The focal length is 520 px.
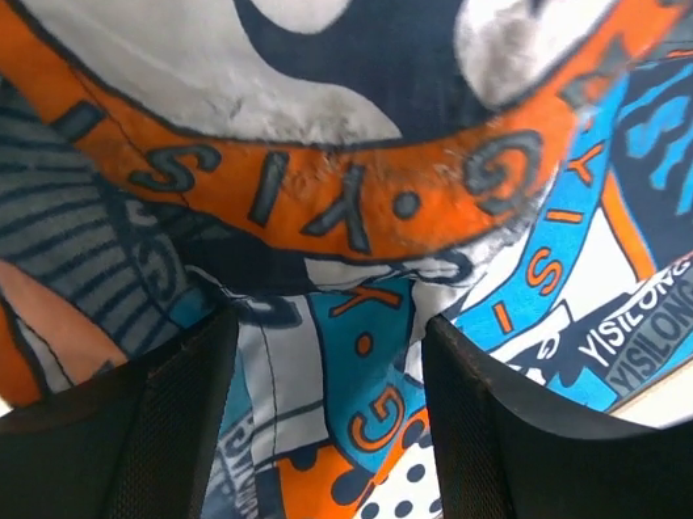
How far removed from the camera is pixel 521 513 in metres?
0.064

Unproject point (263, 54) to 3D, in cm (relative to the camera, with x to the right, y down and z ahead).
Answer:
(-1.6, -4.0, 10.0)

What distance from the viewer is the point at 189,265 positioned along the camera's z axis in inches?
5.16

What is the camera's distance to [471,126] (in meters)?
0.120

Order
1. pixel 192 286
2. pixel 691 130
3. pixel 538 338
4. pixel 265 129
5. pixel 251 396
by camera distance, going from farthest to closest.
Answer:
pixel 538 338 > pixel 691 130 > pixel 251 396 > pixel 192 286 > pixel 265 129

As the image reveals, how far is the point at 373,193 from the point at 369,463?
0.385ft

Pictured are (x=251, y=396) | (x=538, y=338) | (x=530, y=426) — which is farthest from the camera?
(x=538, y=338)

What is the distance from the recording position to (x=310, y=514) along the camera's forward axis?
201 mm

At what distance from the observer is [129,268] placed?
122mm

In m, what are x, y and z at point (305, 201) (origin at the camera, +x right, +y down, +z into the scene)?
(-0.010, -0.014, 0.122)

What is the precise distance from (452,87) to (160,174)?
0.067 m

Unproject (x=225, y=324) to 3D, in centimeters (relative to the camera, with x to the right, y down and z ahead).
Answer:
(-3.1, 1.7, 13.3)

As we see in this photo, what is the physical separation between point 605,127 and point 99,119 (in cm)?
15.8

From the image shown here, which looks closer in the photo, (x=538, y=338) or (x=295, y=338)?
(x=295, y=338)

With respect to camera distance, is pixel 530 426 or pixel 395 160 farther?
pixel 395 160

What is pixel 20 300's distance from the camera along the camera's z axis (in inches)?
4.45

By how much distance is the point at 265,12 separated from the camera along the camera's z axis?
9.5cm

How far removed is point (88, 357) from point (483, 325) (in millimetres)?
145

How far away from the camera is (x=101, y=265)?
0.119m

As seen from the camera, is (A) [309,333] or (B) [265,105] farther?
(A) [309,333]

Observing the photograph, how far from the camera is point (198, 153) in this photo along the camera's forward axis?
11.0 cm

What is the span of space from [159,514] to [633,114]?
186 mm

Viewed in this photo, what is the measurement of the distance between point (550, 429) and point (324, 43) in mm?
80
